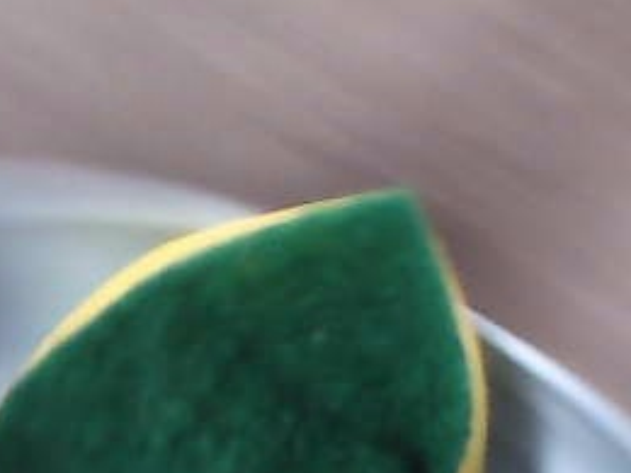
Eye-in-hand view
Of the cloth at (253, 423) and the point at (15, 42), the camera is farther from the point at (15, 42).
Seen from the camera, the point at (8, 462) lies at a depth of 149 millimetres.
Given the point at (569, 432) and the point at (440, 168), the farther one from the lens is the point at (440, 168).
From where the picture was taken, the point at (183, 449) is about 139 millimetres away.
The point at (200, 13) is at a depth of 411 millimetres.
